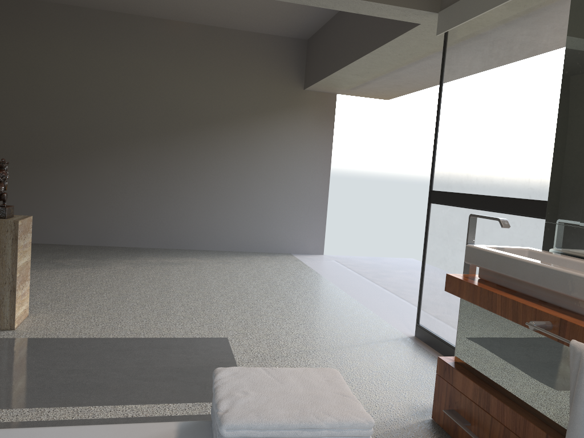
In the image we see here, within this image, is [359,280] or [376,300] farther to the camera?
[359,280]

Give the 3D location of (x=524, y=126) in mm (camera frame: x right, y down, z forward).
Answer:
(2272, -851, 4945)

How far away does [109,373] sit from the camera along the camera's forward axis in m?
2.66

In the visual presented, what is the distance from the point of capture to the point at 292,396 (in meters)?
1.10

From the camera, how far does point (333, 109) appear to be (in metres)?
7.20

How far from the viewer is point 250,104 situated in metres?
6.91

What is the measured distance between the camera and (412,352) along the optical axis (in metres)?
3.36

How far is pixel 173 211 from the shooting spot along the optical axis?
6800mm

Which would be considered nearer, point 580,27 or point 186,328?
point 580,27

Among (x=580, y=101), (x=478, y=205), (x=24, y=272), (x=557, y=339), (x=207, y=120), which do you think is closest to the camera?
(x=557, y=339)

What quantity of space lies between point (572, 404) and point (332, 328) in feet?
7.73

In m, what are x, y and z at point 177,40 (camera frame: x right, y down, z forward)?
(-1.50, -2.26, 6.61)

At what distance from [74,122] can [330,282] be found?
382 cm

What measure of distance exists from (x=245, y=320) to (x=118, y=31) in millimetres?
4478

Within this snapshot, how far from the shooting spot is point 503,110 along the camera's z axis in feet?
17.2

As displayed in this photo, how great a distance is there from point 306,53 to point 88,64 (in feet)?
9.40

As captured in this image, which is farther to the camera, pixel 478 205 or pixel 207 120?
pixel 207 120

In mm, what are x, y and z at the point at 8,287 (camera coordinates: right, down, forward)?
(-1774, 462, 3168)

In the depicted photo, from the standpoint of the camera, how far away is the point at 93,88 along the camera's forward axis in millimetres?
6424

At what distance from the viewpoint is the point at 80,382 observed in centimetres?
252

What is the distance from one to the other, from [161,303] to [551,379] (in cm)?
303

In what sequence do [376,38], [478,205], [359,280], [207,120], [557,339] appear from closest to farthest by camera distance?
1. [557,339]
2. [478,205]
3. [376,38]
4. [359,280]
5. [207,120]

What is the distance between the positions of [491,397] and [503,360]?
15 cm
